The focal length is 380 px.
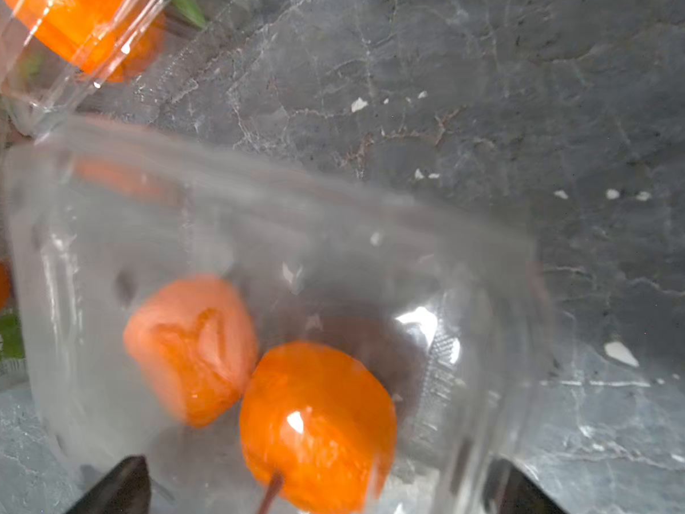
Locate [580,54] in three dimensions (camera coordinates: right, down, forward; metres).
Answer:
(0.074, -0.059, 0.125)

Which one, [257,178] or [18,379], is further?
[18,379]

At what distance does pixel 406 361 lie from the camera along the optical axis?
154 mm

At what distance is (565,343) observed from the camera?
13.2cm

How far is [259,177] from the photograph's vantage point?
0.180 metres

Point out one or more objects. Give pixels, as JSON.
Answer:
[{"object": "clear container", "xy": [447, 270]}]

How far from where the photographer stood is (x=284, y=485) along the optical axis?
12.7 cm

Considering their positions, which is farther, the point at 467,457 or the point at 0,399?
the point at 0,399

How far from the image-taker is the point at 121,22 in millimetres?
133

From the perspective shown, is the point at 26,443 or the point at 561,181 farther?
the point at 26,443

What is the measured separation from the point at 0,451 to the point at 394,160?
406 millimetres

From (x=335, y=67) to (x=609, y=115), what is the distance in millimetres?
99

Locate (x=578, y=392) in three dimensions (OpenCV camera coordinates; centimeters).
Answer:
(7.7, 4.2, 13.1)

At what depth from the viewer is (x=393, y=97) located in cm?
15.1

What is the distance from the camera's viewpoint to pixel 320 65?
163 millimetres

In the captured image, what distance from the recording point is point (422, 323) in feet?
0.496

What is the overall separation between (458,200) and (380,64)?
58 mm

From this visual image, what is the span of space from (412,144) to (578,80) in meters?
0.054
